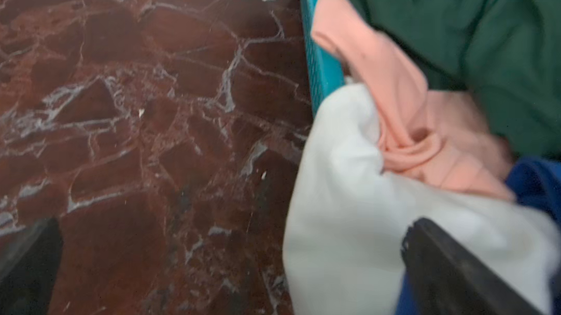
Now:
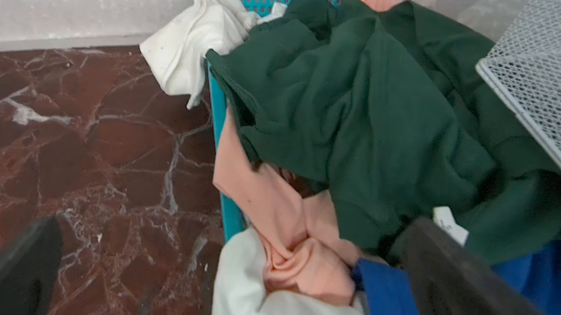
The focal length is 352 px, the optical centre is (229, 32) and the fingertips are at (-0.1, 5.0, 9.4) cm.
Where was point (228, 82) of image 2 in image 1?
out of view
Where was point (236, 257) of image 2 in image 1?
[344, 110]
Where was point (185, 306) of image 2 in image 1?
[235, 210]
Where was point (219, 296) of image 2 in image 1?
[312, 157]
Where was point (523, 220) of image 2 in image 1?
out of view
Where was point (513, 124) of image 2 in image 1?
out of view
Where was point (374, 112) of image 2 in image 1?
out of view
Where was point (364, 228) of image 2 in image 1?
[527, 128]
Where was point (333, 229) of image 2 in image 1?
[466, 133]
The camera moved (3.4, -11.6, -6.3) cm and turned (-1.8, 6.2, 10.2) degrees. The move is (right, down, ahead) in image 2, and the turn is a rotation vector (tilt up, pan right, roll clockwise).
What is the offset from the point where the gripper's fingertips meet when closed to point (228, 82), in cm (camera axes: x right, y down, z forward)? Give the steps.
Match in image 1: out of view, so can't triangulate
Depth by eye ≈ 30.3 cm
Right of the camera ≈ 0.0 cm
Down from the camera ≈ 4.0 cm
From the fingertips = (right, down, depth) − fingertips = (0.0, 4.0, 30.3) − (-0.1, 5.0, 9.4) = (0.1, -1.0, 20.9) cm
Would the fingertips close on that exact spot? no
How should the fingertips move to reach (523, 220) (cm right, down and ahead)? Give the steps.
Match in image 1: out of view, so can't triangulate
Depth by eye ≈ 22.4 cm
Right of the camera ≈ 18.8 cm
Down from the camera ≈ 11.2 cm
From the fingertips = (right, down, depth) − fingertips = (18.8, 11.2, 22.4) − (-0.1, 5.0, 9.4) = (18.9, 6.2, 13.0) cm
Would the fingertips close on that exact spot? no
